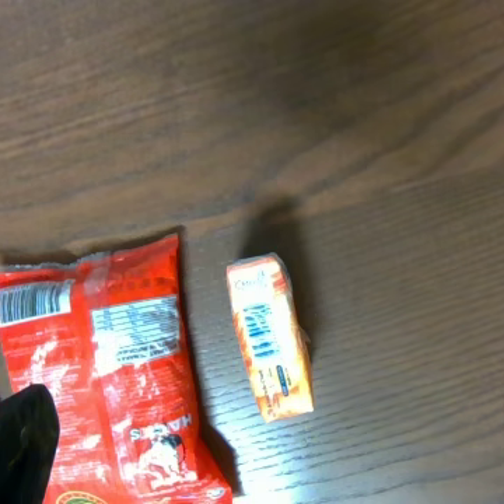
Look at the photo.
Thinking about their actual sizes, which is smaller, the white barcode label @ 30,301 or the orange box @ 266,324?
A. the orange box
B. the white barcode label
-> B
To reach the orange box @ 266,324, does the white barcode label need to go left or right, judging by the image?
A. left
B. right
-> B
